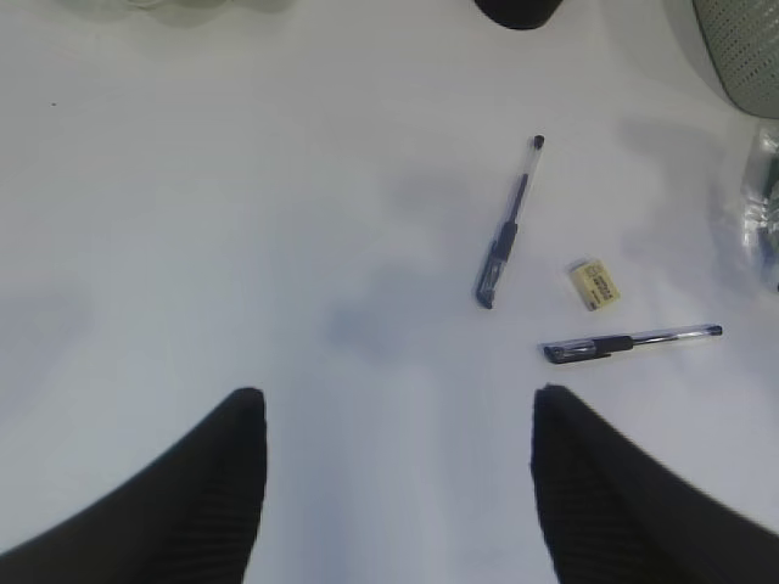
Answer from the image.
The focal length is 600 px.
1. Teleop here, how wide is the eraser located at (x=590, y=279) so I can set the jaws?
0.025 metres.
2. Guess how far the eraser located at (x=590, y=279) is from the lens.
0.429 metres.
